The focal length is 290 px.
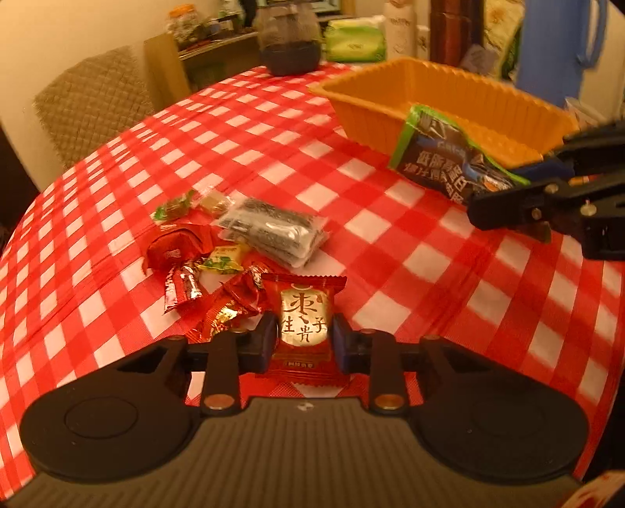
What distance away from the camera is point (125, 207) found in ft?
0.951

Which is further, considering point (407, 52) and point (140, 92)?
point (140, 92)

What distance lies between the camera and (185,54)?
77.3 centimetres

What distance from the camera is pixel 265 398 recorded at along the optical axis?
6.2 cm

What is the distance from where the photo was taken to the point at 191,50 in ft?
2.584

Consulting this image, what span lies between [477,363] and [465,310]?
0.356ft

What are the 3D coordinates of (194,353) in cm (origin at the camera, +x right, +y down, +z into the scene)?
(-3.7, 3.6, 9.0)

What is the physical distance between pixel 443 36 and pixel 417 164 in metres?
0.460

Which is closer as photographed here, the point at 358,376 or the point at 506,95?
the point at 358,376

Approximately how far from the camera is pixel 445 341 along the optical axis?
0.288 feet

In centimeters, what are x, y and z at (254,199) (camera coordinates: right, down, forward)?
(-4.1, -3.9, 23.6)

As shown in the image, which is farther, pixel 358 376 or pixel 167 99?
pixel 167 99

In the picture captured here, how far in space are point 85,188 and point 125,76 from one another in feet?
2.535

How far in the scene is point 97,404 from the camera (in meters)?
0.048

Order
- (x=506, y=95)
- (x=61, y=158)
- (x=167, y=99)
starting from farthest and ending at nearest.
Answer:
1. (x=167, y=99)
2. (x=61, y=158)
3. (x=506, y=95)

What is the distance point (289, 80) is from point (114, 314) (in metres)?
0.487

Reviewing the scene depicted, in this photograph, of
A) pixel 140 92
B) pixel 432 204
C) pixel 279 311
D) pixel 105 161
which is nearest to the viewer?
pixel 279 311

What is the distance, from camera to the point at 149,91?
103.8cm

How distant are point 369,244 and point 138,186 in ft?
0.927

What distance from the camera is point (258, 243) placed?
0.209 meters

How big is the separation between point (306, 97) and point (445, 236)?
328 mm

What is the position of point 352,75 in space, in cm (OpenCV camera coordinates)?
(5.5, -19.6, 29.1)

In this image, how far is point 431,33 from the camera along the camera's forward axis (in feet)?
1.305
